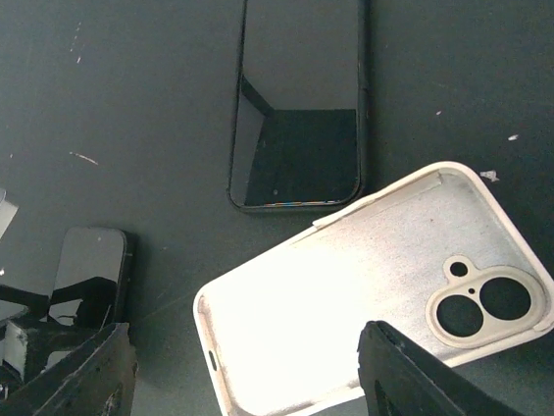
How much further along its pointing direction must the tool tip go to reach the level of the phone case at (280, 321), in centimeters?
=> 7.9
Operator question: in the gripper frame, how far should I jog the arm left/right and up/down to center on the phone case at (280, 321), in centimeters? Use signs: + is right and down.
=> [1.8, 6.3]
